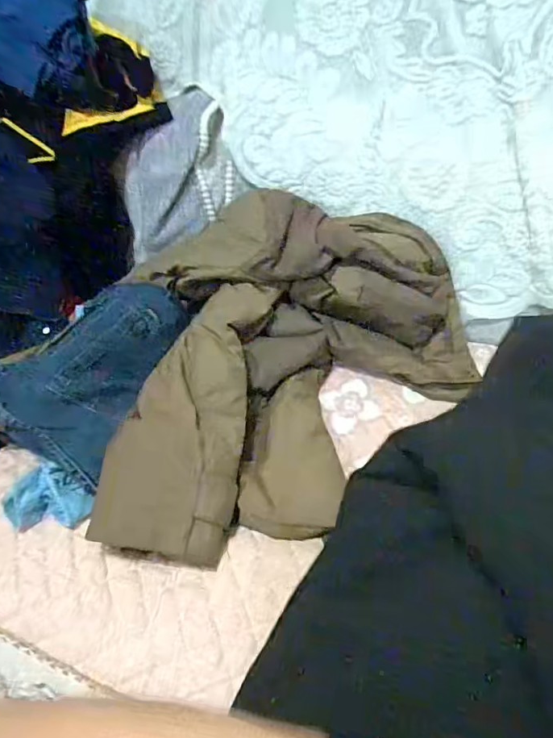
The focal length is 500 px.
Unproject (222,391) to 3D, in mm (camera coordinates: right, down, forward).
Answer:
(-61, 26, 572)

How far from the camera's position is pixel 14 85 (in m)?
0.76

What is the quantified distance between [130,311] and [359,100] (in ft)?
1.36

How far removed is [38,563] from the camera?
1.730 feet

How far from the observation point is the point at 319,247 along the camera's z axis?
0.66 meters

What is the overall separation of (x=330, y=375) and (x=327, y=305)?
9.6 centimetres

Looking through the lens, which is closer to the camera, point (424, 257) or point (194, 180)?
point (424, 257)

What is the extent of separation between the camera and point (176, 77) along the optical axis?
0.80m

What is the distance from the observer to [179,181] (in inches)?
32.73

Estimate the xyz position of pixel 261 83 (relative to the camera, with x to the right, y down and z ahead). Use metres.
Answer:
(-0.022, -0.415, 0.733)

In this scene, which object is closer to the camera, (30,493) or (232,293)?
(30,493)

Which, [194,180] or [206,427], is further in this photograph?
[194,180]

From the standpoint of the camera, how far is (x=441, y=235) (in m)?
0.69

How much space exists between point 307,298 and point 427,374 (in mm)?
188

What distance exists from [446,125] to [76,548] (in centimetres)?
66.6

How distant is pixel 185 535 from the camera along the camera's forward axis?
485 millimetres

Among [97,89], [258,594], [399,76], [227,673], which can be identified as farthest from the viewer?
[97,89]

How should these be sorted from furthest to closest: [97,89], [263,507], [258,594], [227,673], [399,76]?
[97,89] > [399,76] > [263,507] > [258,594] > [227,673]

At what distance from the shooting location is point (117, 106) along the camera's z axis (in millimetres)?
805

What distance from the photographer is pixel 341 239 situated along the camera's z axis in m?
0.66

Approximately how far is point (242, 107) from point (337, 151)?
0.17 metres

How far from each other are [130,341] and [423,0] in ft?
1.80

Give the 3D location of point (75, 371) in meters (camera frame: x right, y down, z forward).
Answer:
(-0.236, 0.003, 0.589)
